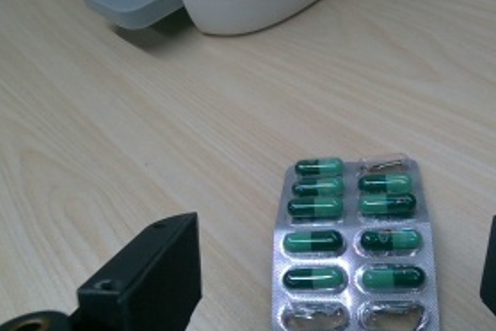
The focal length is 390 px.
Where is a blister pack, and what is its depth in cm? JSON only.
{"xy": [354, 258], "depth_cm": 13.8}
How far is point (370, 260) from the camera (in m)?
0.136
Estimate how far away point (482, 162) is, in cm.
16.2
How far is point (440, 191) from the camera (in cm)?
15.8
